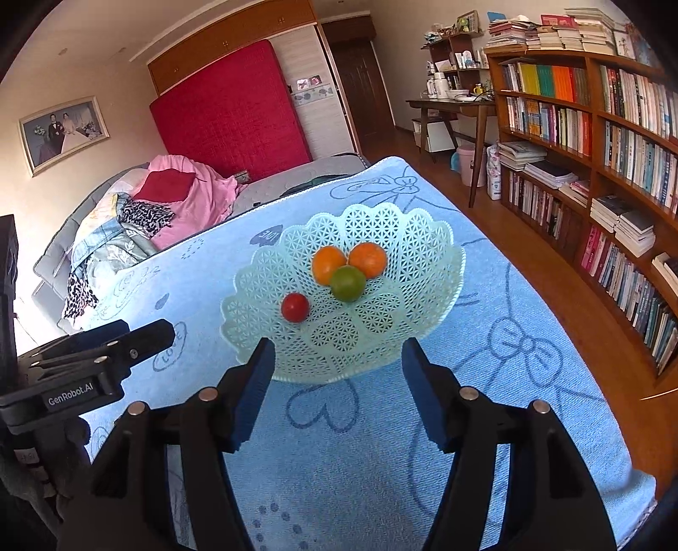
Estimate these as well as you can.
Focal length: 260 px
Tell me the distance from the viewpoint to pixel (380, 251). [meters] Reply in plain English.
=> In this image, the depth of pixel (380, 251) is roughly 0.257 meters.
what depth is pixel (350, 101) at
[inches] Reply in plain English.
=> The z-distance from the camera to pixel (350, 101) is 168.0 inches.
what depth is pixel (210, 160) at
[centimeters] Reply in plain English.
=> Pixel (210, 160) has a depth from the camera of 275.7 centimeters.
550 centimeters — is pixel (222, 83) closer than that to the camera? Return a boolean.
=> True
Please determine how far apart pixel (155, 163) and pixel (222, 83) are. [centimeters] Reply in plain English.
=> The straight-line distance between pixel (155, 163) and pixel (222, 83) is 137.9 centimeters.
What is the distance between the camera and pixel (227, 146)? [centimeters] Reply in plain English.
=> The depth of pixel (227, 146) is 267.5 centimeters.
